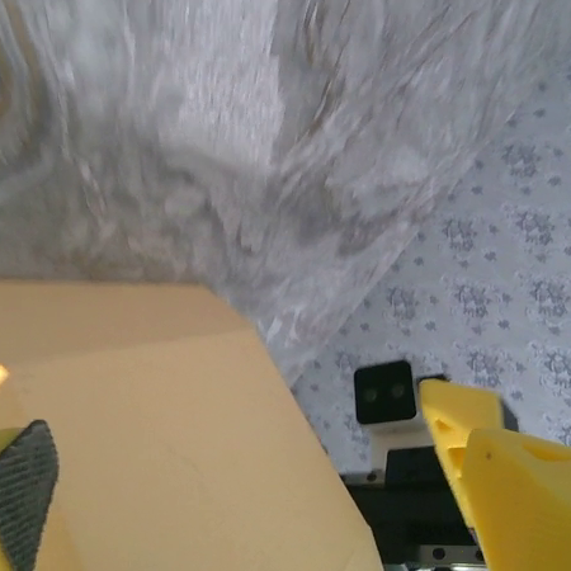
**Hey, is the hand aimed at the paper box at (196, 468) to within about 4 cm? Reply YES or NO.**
NO

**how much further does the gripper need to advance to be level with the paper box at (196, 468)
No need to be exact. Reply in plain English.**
Looking down the gripper's axis, the fingertips are behind the paper box at (196, 468) by 0.05 m.

